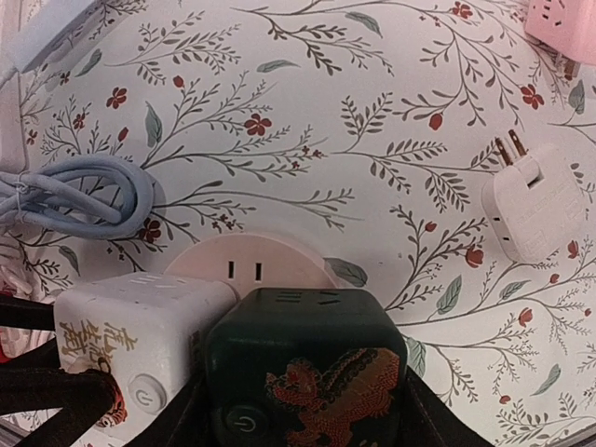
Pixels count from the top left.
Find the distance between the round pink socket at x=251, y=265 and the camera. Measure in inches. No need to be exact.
Approximately 6 in.
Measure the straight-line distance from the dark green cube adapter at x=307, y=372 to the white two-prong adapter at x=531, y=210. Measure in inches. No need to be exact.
Approximately 6 in.
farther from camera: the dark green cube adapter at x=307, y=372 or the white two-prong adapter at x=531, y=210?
The white two-prong adapter.
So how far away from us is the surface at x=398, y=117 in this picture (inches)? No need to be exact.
Approximately 7 in.
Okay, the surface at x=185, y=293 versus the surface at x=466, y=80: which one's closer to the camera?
The surface at x=185, y=293.
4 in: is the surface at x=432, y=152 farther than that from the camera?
Yes.
